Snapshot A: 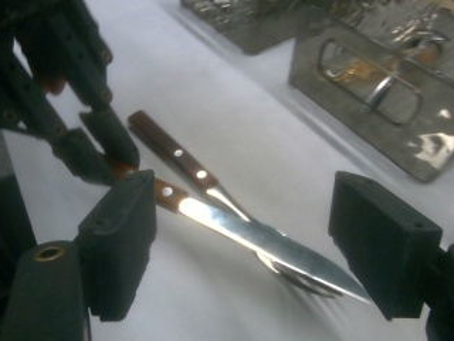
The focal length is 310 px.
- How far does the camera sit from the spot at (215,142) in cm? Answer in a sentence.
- Its depth is about 25.0 cm.
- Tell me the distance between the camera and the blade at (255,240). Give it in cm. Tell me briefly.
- Estimated at 16.4 cm.
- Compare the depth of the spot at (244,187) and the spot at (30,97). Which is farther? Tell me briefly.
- Looks like the spot at (244,187).
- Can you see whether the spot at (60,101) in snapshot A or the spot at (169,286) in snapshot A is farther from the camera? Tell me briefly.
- The spot at (60,101) in snapshot A, I'd say.
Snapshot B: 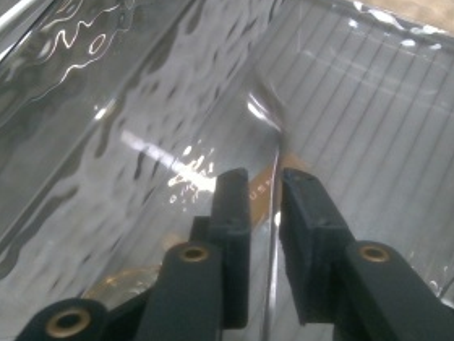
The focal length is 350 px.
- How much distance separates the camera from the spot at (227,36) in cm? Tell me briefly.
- About 18.9 cm.
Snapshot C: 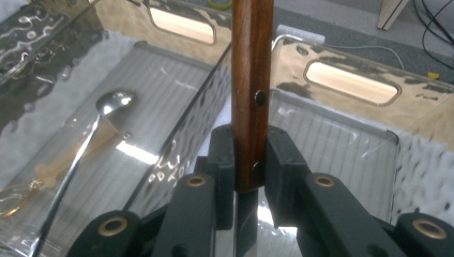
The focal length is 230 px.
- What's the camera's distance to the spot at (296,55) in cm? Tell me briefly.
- Estimated at 22.4 cm.
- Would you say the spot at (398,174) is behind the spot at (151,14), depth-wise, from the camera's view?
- No
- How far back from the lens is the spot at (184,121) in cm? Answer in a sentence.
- It's 17.2 cm away.
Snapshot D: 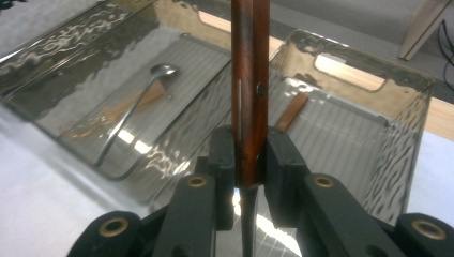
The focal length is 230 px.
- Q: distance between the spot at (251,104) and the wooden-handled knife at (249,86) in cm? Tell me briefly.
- Around 0.7 cm.
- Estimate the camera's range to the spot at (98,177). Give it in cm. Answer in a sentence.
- It's roughly 25.4 cm from the lens.
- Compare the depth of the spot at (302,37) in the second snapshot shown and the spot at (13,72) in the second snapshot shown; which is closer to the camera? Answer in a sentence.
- It looks like the spot at (13,72) in the second snapshot shown is nearer.
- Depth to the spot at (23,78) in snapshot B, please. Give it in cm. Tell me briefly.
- Estimated at 15.3 cm.
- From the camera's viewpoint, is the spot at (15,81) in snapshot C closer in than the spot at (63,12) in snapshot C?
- Yes
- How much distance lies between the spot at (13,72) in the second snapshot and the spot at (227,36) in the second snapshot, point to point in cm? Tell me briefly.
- Around 10.3 cm, point to point.
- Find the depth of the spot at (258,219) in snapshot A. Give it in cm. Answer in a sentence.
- The spot at (258,219) in snapshot A sits about 20.8 cm away.
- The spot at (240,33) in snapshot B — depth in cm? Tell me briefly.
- 20.1 cm from the camera.
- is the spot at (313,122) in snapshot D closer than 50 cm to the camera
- Yes
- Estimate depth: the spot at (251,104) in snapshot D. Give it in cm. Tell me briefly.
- 8.5 cm, roughly.
